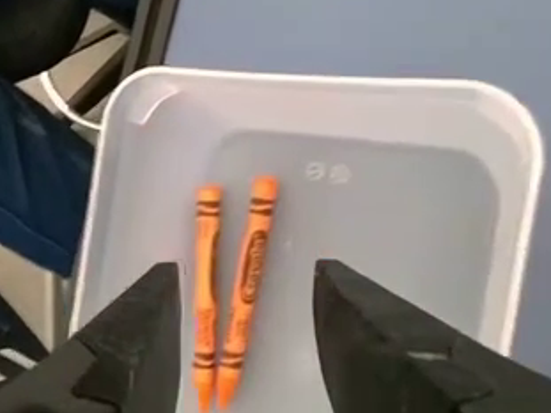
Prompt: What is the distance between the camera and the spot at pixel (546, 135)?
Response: 200 mm

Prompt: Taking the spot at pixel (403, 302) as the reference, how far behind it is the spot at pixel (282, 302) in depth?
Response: 138 mm

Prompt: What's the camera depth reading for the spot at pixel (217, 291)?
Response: 231 mm

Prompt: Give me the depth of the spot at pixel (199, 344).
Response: 226 mm

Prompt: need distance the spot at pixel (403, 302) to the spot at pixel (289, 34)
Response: 168 mm

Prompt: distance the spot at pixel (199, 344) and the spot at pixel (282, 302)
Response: 37 mm

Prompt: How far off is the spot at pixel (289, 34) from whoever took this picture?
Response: 233 mm

